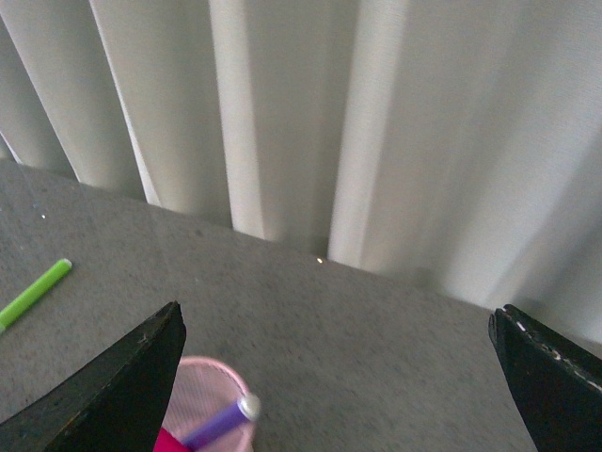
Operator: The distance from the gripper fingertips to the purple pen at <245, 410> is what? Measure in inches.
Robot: 6.8
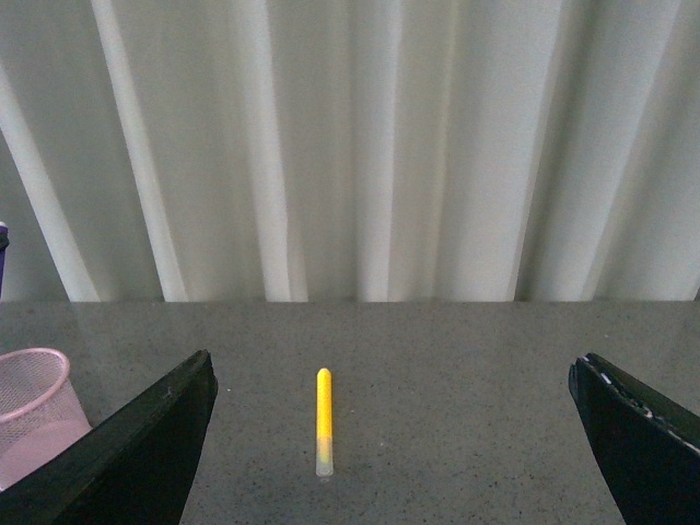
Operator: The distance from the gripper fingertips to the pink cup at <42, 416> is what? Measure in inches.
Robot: 15.2
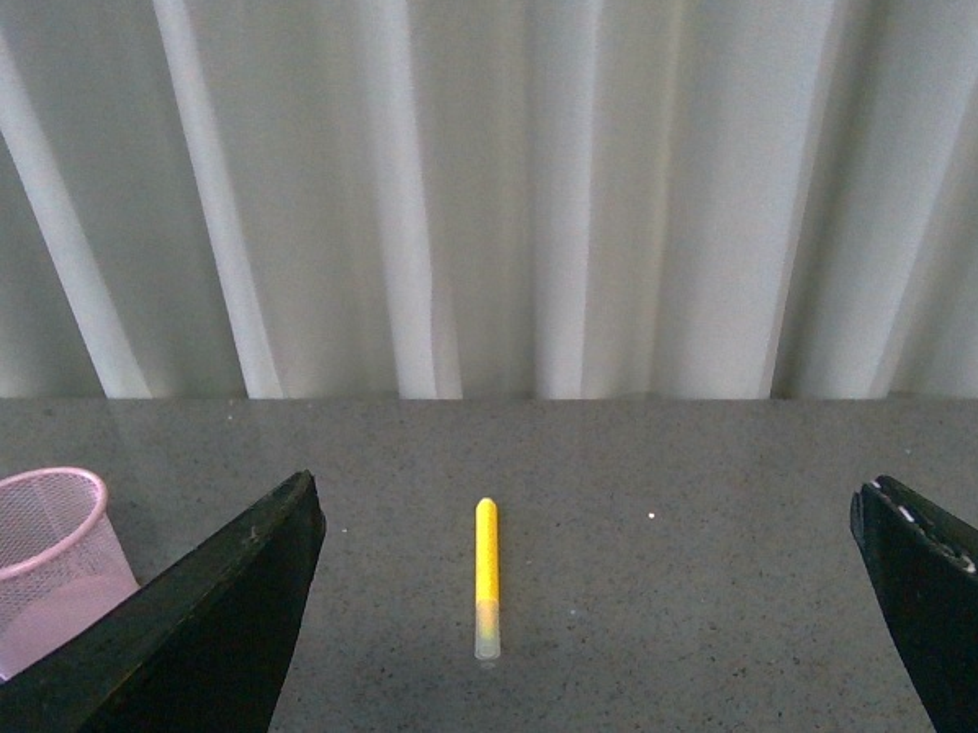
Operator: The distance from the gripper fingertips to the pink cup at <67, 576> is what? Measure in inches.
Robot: 15.5
